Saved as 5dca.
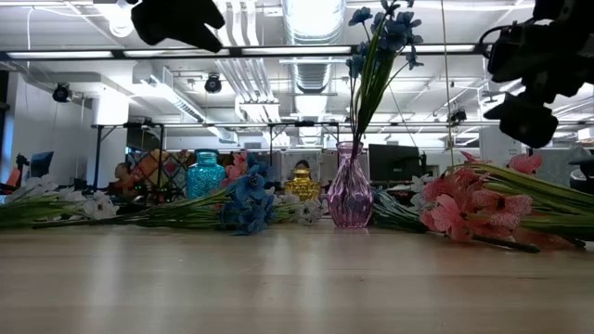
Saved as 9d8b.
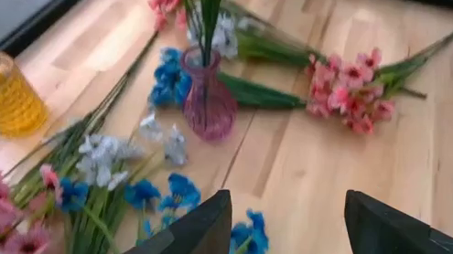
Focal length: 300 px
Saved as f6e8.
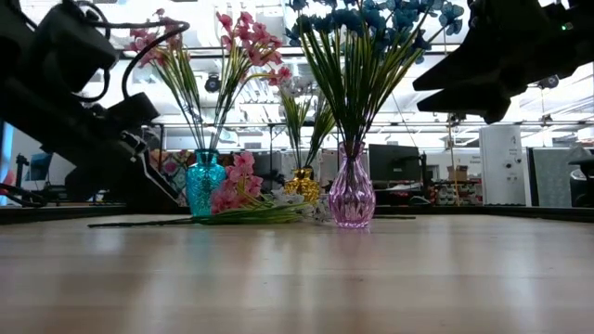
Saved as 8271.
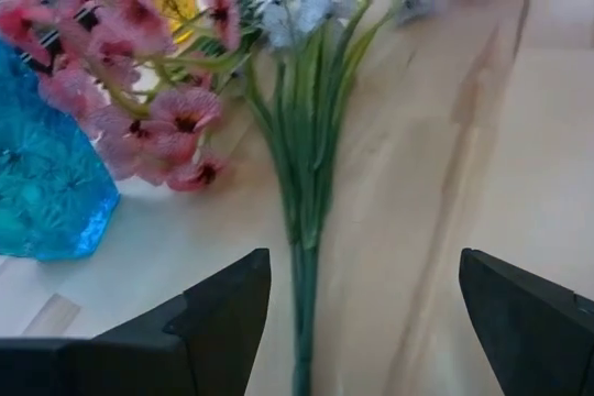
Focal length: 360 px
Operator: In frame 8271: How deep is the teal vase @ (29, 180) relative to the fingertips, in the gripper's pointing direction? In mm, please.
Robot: about 44 millimetres
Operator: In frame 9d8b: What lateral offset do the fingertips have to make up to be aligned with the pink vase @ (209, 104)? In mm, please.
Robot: left 66 millimetres
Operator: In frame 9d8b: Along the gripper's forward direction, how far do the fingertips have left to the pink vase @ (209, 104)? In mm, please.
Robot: about 208 millimetres
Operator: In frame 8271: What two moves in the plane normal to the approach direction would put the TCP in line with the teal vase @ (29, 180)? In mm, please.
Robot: left 138 millimetres and up 13 millimetres
